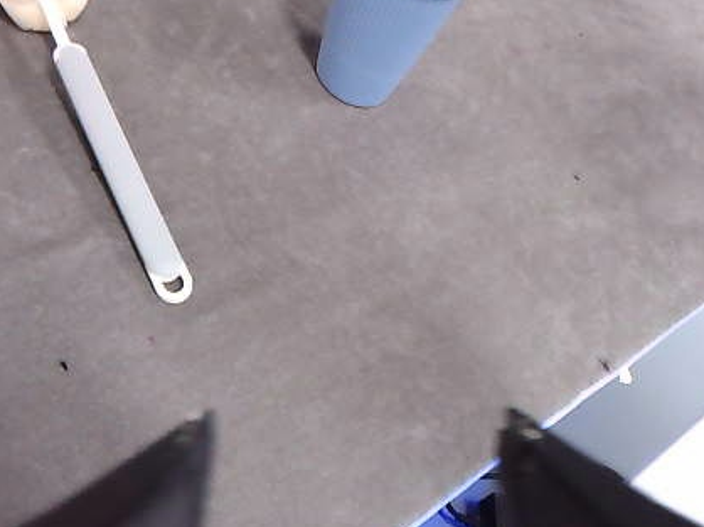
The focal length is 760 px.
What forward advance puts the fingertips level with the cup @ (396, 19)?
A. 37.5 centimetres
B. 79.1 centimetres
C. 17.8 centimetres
A
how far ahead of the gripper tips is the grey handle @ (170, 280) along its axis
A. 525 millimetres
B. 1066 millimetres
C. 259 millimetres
C
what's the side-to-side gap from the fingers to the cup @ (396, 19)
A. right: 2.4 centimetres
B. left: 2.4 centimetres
A
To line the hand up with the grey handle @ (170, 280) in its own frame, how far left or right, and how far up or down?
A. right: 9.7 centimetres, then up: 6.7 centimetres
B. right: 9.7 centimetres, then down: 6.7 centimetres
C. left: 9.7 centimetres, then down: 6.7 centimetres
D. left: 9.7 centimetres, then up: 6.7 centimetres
C
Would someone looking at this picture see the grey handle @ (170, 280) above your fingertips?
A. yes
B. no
A
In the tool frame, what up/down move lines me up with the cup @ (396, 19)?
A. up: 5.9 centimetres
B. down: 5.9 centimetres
A
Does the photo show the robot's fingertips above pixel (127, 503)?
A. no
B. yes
B
